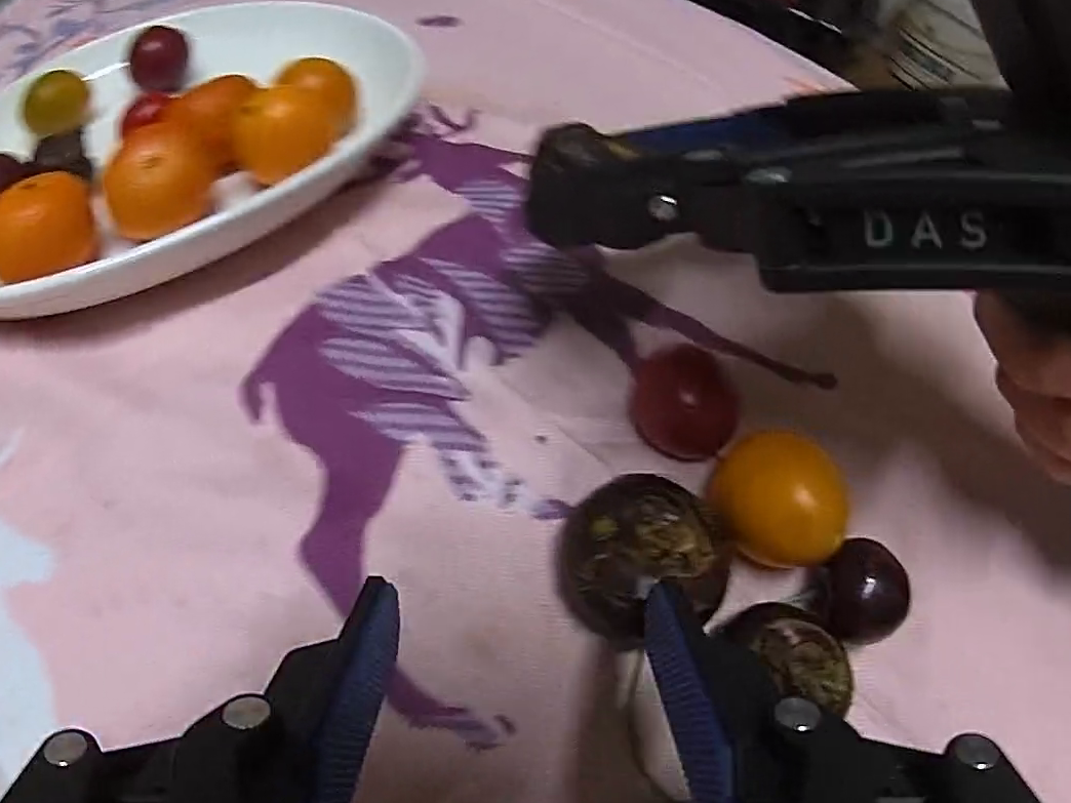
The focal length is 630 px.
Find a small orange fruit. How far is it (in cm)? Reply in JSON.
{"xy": [286, 126], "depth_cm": 18.6}
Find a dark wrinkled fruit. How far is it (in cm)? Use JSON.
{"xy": [640, 529], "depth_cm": 14.2}
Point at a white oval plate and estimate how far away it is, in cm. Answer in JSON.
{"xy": [241, 52], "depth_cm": 27.8}
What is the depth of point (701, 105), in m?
0.306
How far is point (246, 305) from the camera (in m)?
0.185
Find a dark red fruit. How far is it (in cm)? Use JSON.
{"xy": [685, 408], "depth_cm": 16.3}
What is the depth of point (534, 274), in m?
0.211
